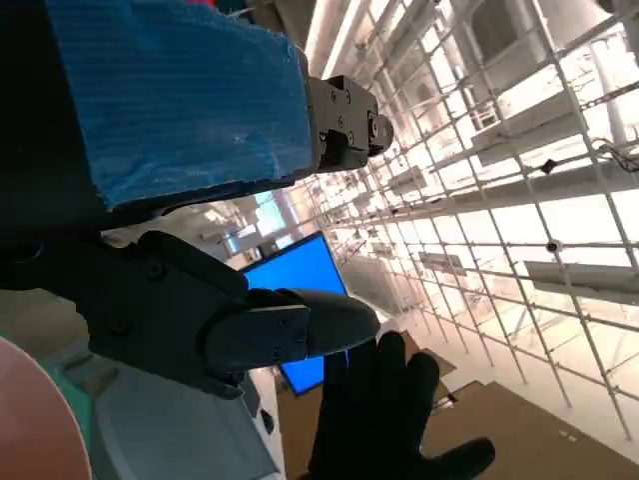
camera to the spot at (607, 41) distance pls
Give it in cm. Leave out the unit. 213.6
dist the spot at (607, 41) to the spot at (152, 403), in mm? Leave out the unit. 2772
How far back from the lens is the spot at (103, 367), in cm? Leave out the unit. 102.2
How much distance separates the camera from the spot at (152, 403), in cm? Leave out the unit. 101.5
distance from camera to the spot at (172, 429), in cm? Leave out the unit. 102.2
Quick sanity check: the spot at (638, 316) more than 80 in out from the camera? yes
